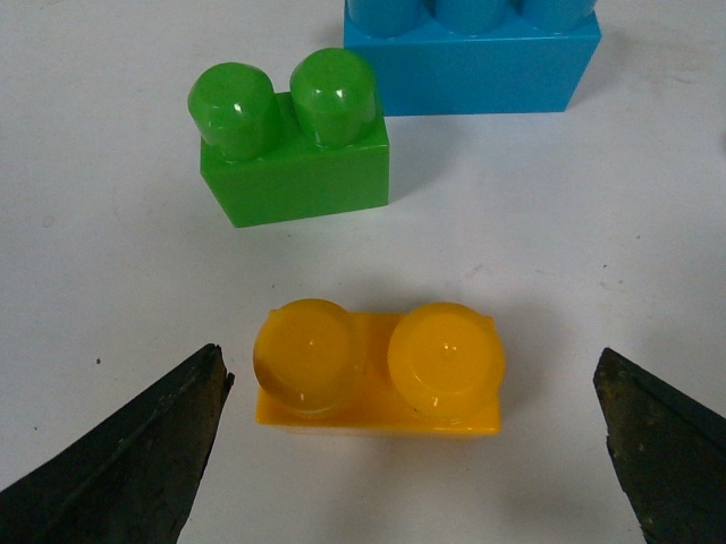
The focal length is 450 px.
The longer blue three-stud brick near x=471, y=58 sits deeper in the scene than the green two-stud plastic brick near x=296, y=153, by three centimetres.
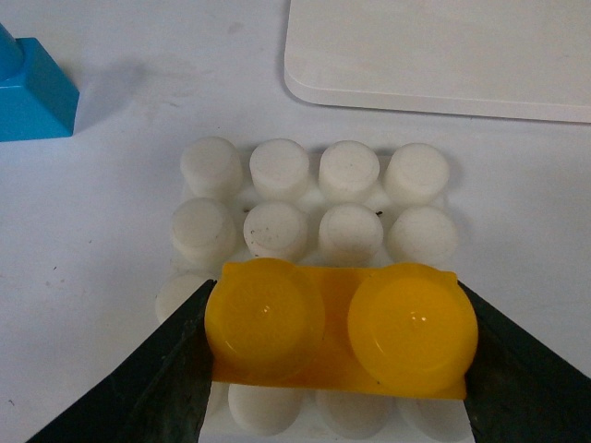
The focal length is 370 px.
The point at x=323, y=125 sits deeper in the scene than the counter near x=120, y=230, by three centimetres.
